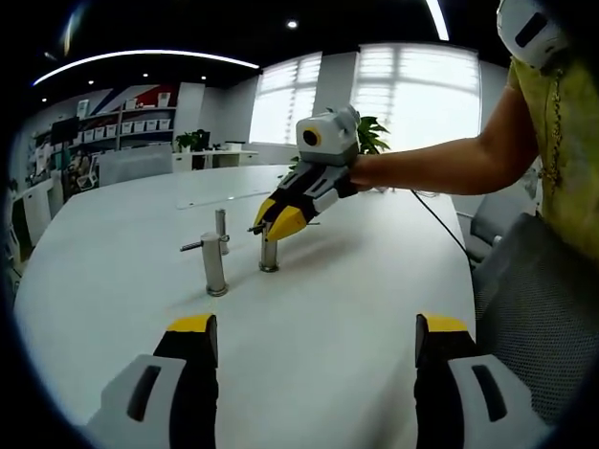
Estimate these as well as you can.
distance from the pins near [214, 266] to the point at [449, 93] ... 273.8 cm.
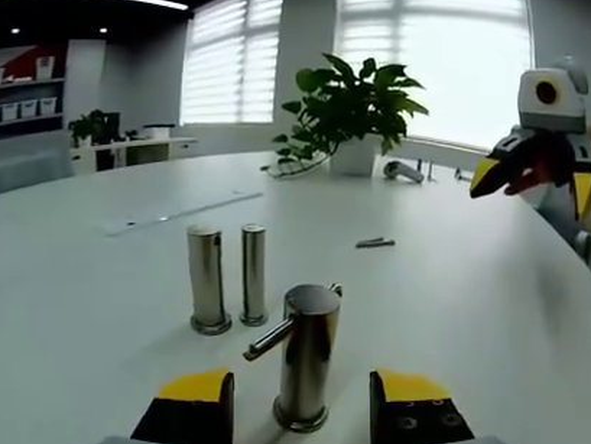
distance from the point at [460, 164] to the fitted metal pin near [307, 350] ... 242.8 cm.
